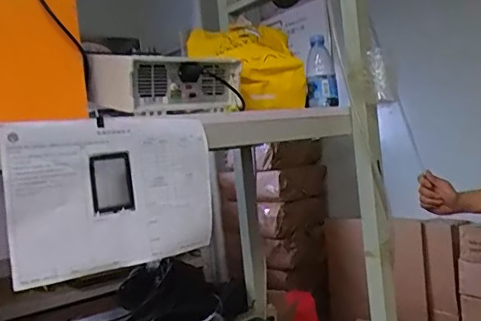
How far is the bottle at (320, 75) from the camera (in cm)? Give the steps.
Endpoints: (320, 34), (322, 107)
Actual span ≈ 15.2 cm
Span in pixels = √((322 − 320)² + (107 − 34)²) = 73 px
Focal length ≈ 500 px
Depth = focal length × actual span ÷ span in pixels = 500 × 15.2 ÷ 73 = 104.1 cm
